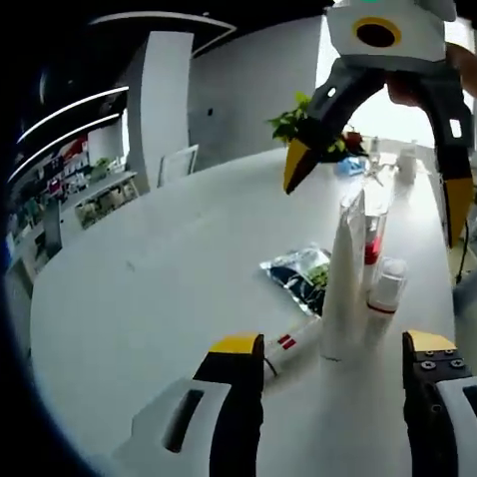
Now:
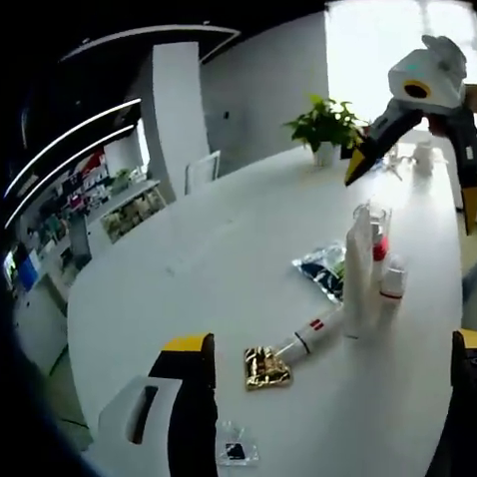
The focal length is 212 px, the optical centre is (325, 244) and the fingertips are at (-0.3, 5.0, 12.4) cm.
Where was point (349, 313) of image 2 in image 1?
[330, 326]
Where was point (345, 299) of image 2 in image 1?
[327, 308]
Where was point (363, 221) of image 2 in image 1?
[359, 210]
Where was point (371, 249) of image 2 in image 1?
[363, 249]
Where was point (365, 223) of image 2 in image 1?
[360, 213]
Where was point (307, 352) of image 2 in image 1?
[275, 375]
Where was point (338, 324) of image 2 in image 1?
[314, 341]
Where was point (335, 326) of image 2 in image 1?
[310, 343]
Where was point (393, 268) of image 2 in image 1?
[388, 275]
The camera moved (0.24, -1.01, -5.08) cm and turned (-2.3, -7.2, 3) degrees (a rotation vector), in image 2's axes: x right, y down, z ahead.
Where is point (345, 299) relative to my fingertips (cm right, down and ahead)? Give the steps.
Match in image 1: (327, 308)
Lens distortion: too large to triangulate
Depth ≈ 19.6 cm
Right of the camera ≈ 2.0 cm
Down from the camera ≈ 5.3 cm
Offset = (right, down, depth) − fingertips = (2.0, 5.3, 19.6) − (-0.3, 5.0, 12.4) = (2.3, 0.3, 7.2) cm
Between the fingers? no
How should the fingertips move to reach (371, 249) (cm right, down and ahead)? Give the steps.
Match in image 1: (363, 249)
Lens distortion: small
Corrected for the turn = (363, 249) rotated by (2.3, 7.2, -3) degrees = (391, 238)
Disparity in x = 391 − 371 = 20 px
Pixels from centre = 391 − 325 = 66 px
Depth = (focal length × move right − pixels from centre × move ahead) ÷ disparity = (212 × 0.24 − 66 × (-5.08)) ÷ 20 = (50.88 − (-335.28)) ÷ 20 = 386.16 ÷ 20 = 19.3 cm
Right of the camera = (x − centre x) × depth ÷ focal length = (371 − 325) × 19.3 ÷ 212 = 4.2 cm
Down from the camera = (y − centre y) × depth ÷ focal length = (249 − 244) × 19.3 ÷ 212 = 0.5 cm
Offset = (right, down, depth) − fingertips = (4.2, 0.5, 19.3) − (-0.3, 5.0, 12.4) = (4.5, -4.5, 6.9) cm
Between the fingers? no
